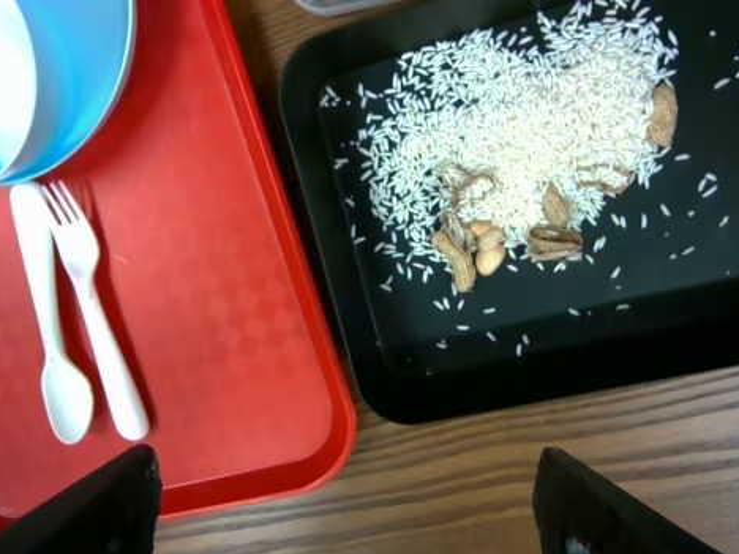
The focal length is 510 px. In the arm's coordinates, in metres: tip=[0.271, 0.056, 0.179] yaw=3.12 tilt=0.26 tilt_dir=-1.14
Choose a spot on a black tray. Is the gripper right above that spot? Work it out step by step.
Black tray: at (730, 300)
Where the gripper would land: (388, 282)
Error right in the image ≈ 0.171 m
Error up in the image ≈ -0.004 m
Image right, in the arm's axes = (cos(yaw), sin(yaw)) = (cos(3.12), sin(3.12)) = (-1.000, 0.022)
Image up, in the arm's axes = (-sin(yaw), cos(yaw)) = (-0.022, -1.000)
Move = error right · image right + error up · image up = 0.171 · (-1.000, 0.022) + (-0.004) · (-0.022, -1.000) = (-0.171, 0.008) m
Target = tip + move = (0.271, 0.056) + (-0.171, 0.008) = (0.100, 0.064) m
Distance to move = √((-0.171)² + 0.008²) = 0.171 m
Lined up (within 0.02 m)? 0.171 ≥ 0.02, so no
